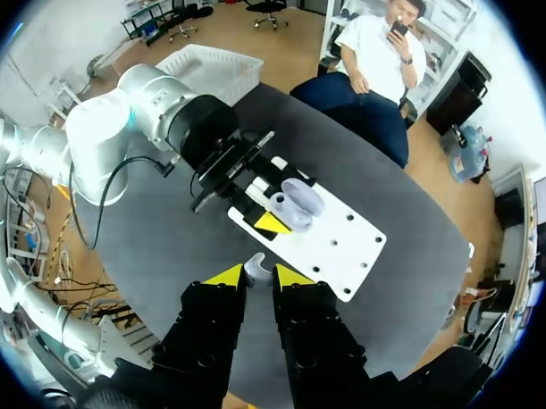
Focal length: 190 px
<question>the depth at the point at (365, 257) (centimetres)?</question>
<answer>33.7</answer>
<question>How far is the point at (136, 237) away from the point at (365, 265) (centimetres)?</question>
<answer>50.5</answer>
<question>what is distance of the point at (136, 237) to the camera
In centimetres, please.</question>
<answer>35.2</answer>
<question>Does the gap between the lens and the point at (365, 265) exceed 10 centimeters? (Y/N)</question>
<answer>Y</answer>
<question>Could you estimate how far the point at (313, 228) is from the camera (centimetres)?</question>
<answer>35.4</answer>
